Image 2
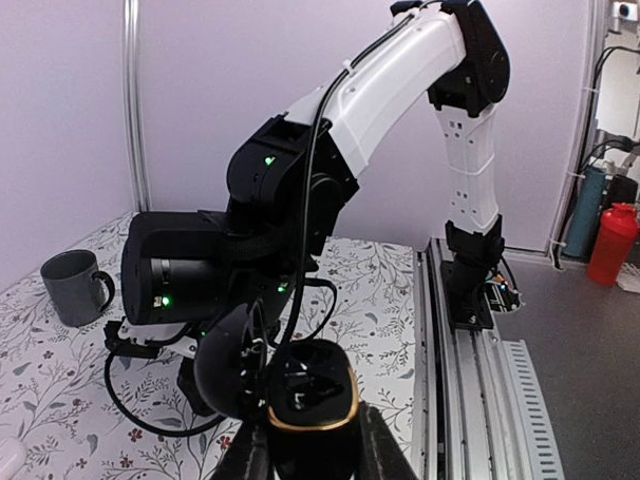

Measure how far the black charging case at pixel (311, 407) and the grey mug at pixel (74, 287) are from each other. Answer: 0.471 meters.
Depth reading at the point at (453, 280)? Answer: 0.555 meters.
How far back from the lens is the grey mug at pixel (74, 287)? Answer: 0.409 meters.
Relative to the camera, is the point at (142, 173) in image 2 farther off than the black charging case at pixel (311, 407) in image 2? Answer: Yes.
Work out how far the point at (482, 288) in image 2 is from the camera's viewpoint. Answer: 0.551 meters.
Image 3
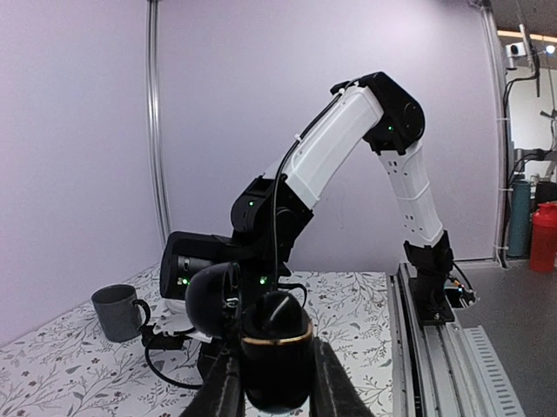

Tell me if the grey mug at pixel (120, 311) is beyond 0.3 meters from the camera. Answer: Yes.
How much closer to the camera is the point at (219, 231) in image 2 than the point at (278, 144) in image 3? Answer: 0.585 meters.
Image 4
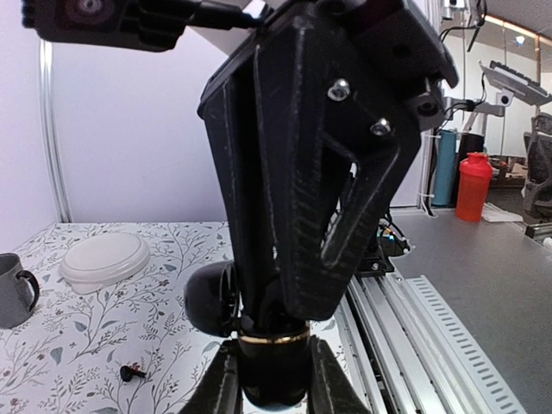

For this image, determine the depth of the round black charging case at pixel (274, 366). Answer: 0.071 meters.
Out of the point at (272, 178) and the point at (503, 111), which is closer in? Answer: The point at (272, 178).
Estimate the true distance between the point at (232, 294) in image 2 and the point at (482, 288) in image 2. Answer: 0.458 meters.
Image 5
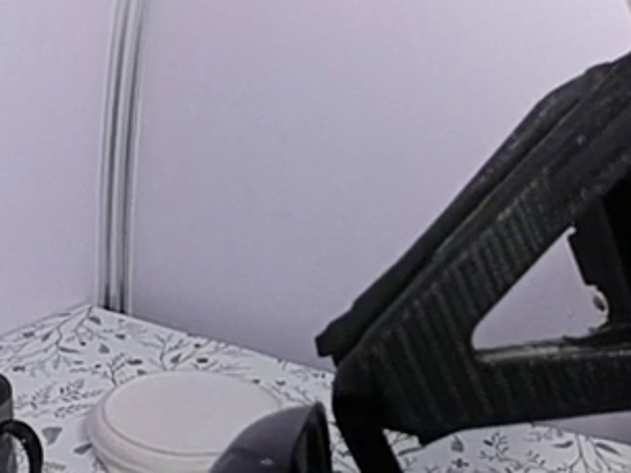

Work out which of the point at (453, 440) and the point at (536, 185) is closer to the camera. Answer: The point at (536, 185).
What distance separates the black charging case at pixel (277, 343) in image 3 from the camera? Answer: 0.072 meters.
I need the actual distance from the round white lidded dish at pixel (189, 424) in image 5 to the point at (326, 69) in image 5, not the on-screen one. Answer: 0.407 meters.
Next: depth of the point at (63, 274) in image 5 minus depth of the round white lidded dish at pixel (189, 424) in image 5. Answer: 0.289 meters.
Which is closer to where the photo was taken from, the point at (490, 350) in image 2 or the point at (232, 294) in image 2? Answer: The point at (232, 294) in image 2.
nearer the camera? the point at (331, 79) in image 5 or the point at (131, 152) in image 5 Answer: The point at (331, 79) in image 5.
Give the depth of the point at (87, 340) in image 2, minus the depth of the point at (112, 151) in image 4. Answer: -0.267 meters.
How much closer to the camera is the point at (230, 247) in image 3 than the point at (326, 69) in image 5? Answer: 0.479 meters.
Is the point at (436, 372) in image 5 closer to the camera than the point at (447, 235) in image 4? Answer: Yes.
